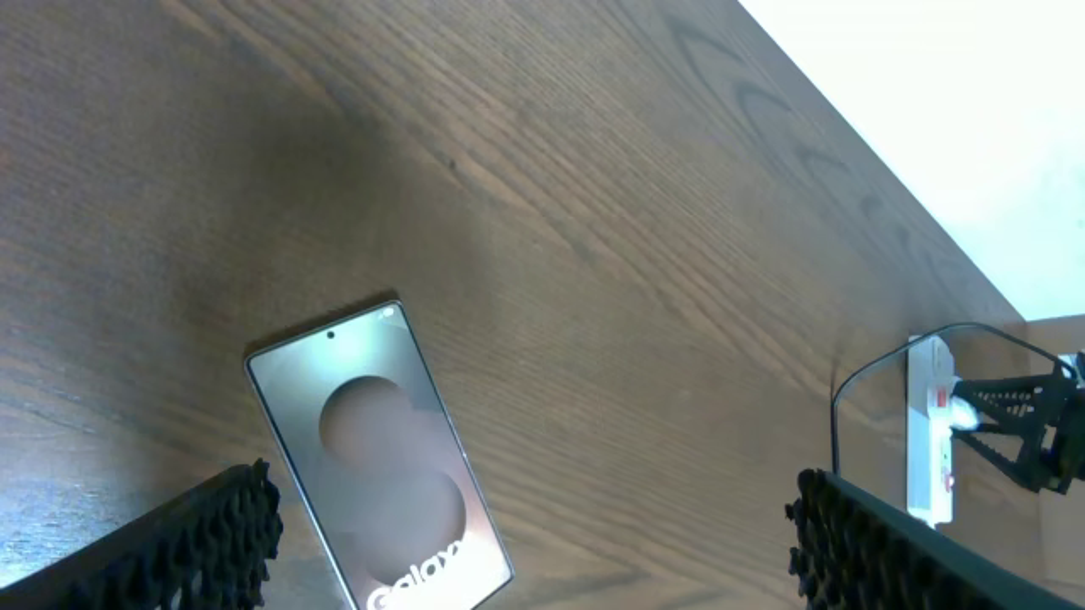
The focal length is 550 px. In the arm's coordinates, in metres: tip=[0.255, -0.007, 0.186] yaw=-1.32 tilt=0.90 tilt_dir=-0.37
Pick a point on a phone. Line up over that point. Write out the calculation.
Phone: at (351, 404)
Going straight down, the gripper lands at: (290, 458)
Offset right in the picture ≈ 0.025 m
Offset up in the picture ≈ 0.026 m
Picture right, in the arm's axes = (cos(yaw), sin(yaw)) = (cos(-1.32), sin(-1.32)) = (0.248, -0.969)
Picture up, in the arm's axes = (-sin(yaw), cos(yaw)) = (0.969, 0.248)
Move = offset right * picture right + offset up * picture up = 0.025 * (0.248, -0.969) + 0.026 * (0.969, 0.248) = (0.031, -0.018) m
Target = tip + move = (0.255, -0.007) + (0.031, -0.018) = (0.286, -0.025) m
Distance to move = sqrt(0.031^2 + (-0.018)^2) = 0.036 m
Already lined up (within 0.02 m)? 0.036 >= 0.02, so no
